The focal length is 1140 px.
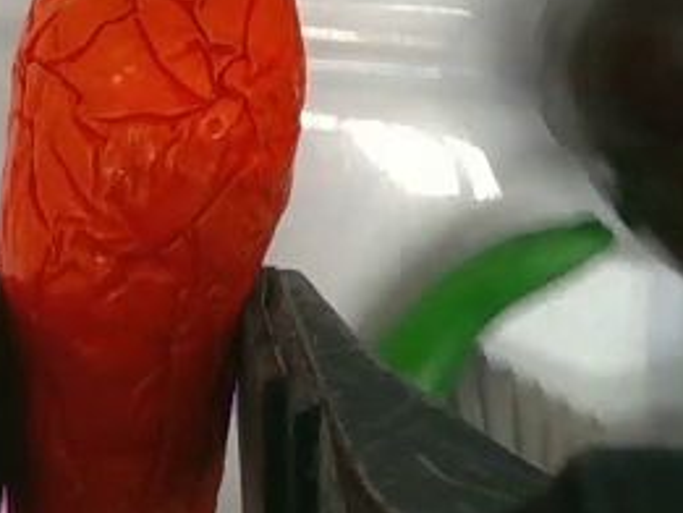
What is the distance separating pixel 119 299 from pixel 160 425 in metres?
0.017

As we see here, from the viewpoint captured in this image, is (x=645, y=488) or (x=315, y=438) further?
(x=315, y=438)

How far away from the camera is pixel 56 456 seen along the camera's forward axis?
12.9 centimetres

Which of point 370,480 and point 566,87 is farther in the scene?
point 566,87

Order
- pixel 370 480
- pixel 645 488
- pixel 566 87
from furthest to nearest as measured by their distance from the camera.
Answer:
pixel 566 87 → pixel 370 480 → pixel 645 488

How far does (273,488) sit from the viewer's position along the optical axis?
11.4cm

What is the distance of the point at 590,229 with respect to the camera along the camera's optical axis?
0.594 ft

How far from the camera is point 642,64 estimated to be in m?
0.146

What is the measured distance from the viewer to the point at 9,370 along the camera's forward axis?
0.130 m

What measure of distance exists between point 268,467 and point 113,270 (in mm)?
26

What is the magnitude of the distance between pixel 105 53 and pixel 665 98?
71 mm

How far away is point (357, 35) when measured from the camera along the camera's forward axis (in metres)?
0.178

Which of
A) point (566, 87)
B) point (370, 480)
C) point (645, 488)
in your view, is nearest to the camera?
point (645, 488)

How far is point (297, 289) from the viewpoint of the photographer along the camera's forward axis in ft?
0.432

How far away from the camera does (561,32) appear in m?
0.157

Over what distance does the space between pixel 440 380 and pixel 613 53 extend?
56 millimetres

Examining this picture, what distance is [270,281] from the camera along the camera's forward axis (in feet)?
0.438

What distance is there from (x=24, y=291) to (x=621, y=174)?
80 mm

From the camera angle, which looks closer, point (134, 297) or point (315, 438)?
point (315, 438)

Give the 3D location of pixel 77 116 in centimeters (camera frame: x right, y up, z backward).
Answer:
(-2.7, 1.4, -11.5)

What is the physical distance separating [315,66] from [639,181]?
2.09 inches

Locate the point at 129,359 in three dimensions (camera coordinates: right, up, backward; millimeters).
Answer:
(-24, -11, -124)

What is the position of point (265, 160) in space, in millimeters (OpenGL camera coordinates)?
(-8, 10, -122)
